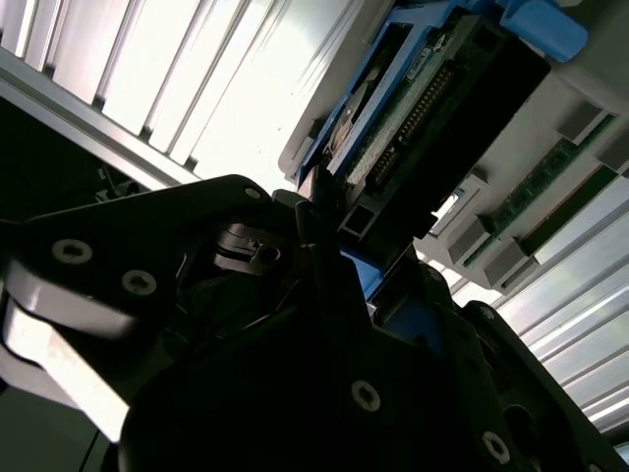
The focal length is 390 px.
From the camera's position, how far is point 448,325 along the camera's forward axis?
0.317 ft

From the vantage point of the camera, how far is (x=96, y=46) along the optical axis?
0.27 metres

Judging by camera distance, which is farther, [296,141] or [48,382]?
[296,141]

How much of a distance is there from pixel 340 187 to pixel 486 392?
0.08 meters

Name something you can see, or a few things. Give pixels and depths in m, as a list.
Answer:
- green memory stick (550, 176): 0.249 m
- disk (423, 98): 0.110 m

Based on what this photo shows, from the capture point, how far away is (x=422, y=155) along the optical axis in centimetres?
11.2

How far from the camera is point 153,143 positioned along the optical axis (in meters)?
0.30

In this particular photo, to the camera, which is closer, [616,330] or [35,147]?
[616,330]

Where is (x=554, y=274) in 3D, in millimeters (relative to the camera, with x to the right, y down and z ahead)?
(197, 33, 314)

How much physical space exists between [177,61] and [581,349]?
0.41 meters

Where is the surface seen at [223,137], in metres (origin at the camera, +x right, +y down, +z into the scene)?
(-0.067, -0.072, 0.291)

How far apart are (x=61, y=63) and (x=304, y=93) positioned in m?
0.18

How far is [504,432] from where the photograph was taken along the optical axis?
73 millimetres

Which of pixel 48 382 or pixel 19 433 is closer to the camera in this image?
pixel 48 382

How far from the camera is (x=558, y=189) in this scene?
0.27 meters

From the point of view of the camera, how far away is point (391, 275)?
13.5 cm

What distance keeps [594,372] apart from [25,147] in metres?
1.47

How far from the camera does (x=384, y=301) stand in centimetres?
13.0
